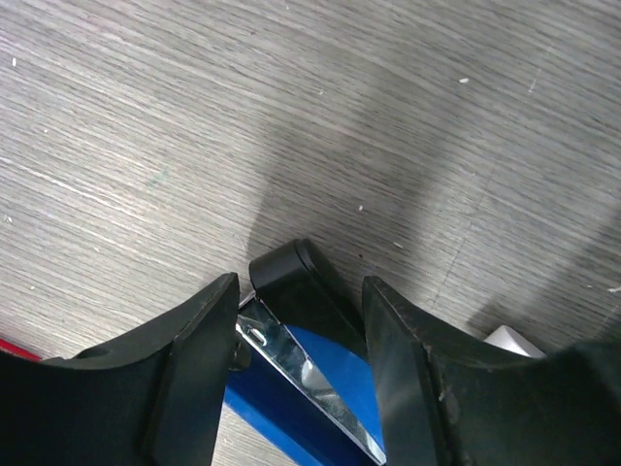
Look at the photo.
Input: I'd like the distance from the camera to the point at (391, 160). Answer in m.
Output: About 0.144 m
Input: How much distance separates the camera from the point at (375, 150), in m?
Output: About 0.143 m
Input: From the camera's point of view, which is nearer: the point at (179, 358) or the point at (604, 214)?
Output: The point at (179, 358)
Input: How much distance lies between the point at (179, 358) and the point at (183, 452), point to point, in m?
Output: About 0.023 m
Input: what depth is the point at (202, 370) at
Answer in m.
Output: About 0.100 m
